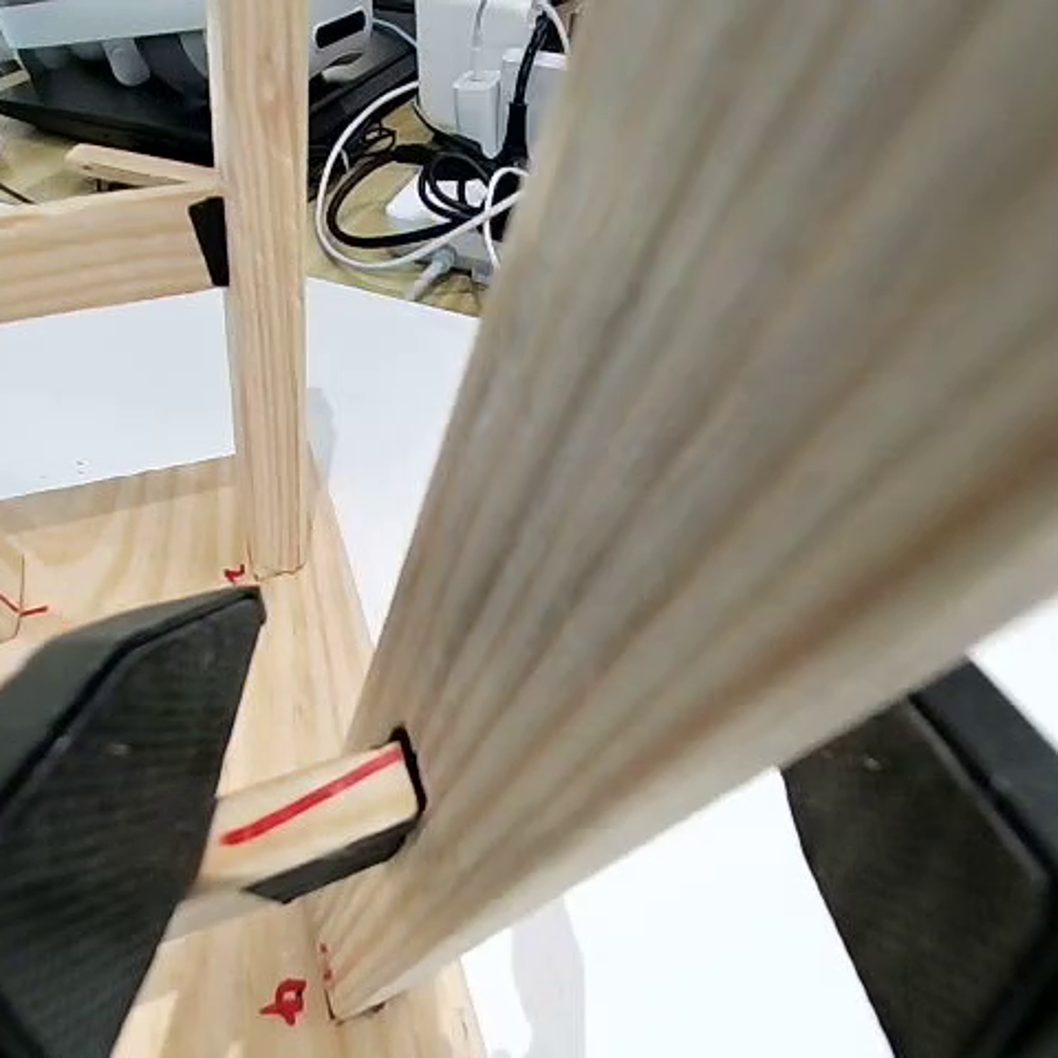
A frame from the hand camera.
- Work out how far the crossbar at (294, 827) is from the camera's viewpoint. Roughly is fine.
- approximately 8 cm
